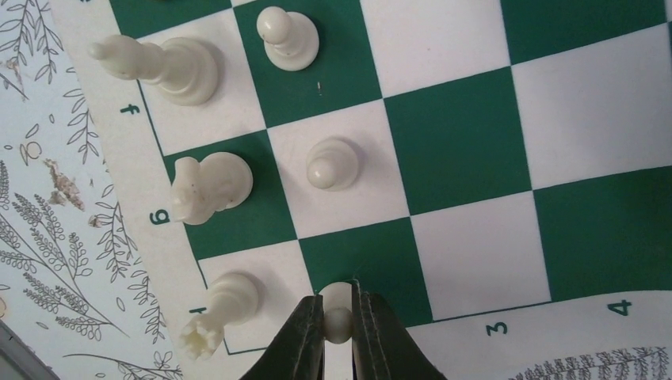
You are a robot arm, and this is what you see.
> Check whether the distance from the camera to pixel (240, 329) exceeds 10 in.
no
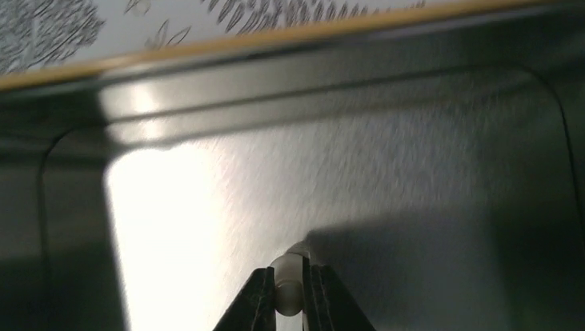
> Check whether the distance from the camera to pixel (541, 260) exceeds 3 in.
yes
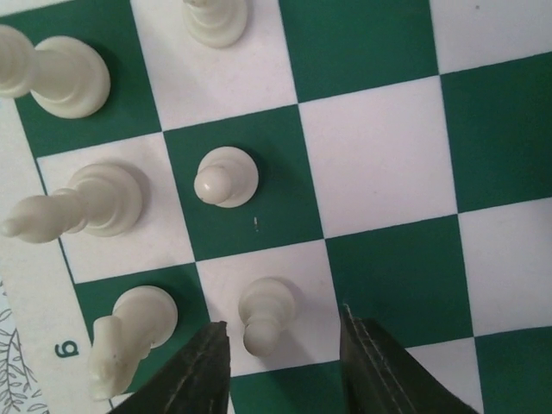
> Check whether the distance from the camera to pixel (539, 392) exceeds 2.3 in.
yes
